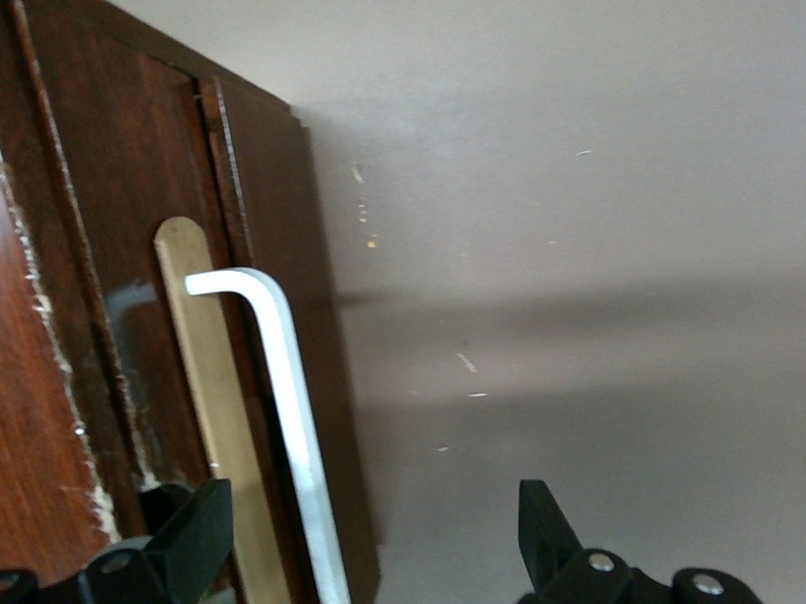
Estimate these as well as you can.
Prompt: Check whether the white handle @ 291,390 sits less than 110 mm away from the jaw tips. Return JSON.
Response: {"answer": true}

